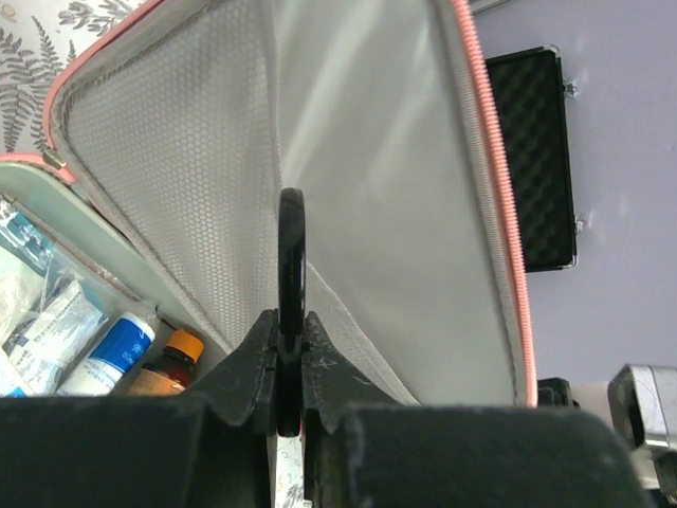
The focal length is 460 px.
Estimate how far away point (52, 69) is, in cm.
34.1
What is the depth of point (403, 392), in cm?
24.7
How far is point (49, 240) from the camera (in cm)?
30.3
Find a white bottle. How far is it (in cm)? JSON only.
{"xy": [120, 349], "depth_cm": 33.1}
